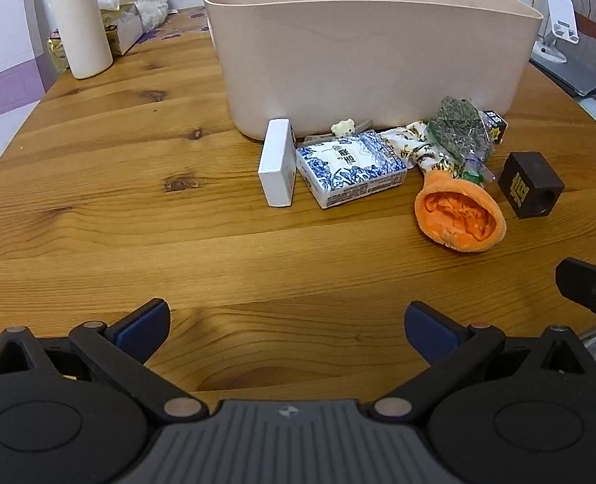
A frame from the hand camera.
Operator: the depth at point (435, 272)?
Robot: about 0.201 m
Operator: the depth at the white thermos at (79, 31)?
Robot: about 0.342 m
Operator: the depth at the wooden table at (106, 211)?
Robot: about 0.238 m
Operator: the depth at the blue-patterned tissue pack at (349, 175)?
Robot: about 0.223 m
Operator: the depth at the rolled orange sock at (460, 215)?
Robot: about 0.207 m
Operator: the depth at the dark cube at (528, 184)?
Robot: about 0.209 m
